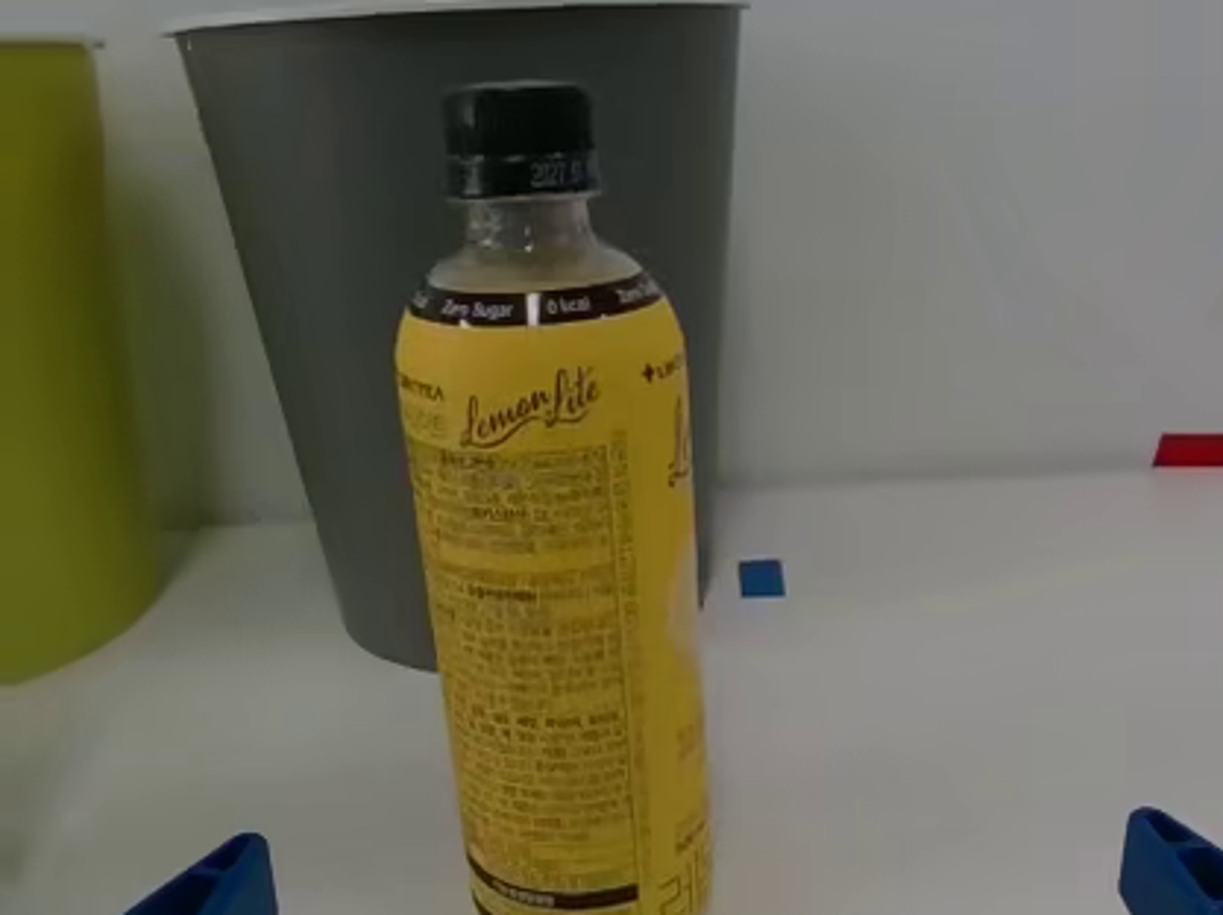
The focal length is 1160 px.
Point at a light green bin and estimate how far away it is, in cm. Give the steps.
Location: (60, 376)
Edge pixels: (86, 42), (86, 655)
Size in pixels = 655 - 42 = 613 px
Physical size ≈ 23.0 cm
Distance = focal length × physical size / size in pixels = 1160 × 23.0 / 613 = 43.5 cm
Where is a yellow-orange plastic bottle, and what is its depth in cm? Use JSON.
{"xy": [561, 593], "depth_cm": 24.1}
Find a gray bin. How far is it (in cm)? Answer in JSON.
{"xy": [353, 347], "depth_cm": 37.6}
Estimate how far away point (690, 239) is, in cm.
39.4
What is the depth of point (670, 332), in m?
0.24
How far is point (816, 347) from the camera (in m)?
0.56
